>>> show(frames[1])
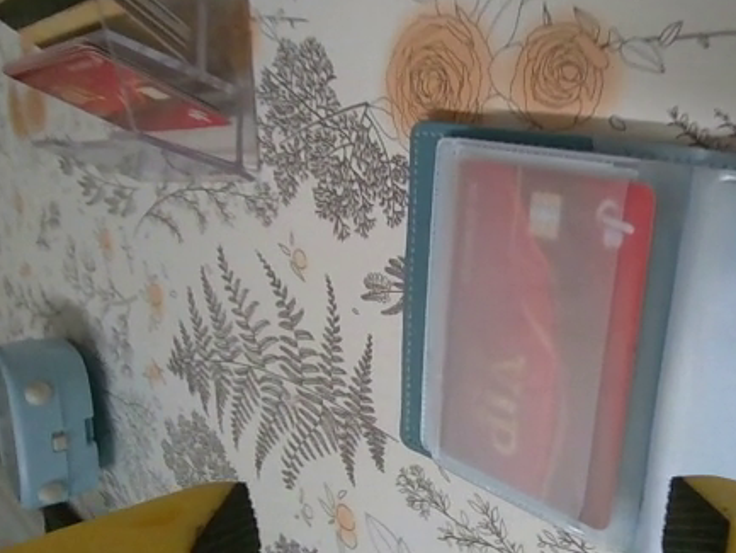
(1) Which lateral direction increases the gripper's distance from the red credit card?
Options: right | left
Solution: left
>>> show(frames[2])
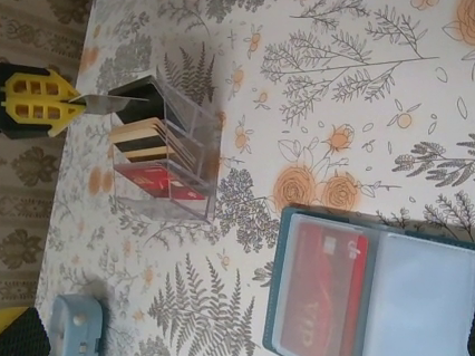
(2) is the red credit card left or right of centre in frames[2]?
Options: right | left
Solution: right
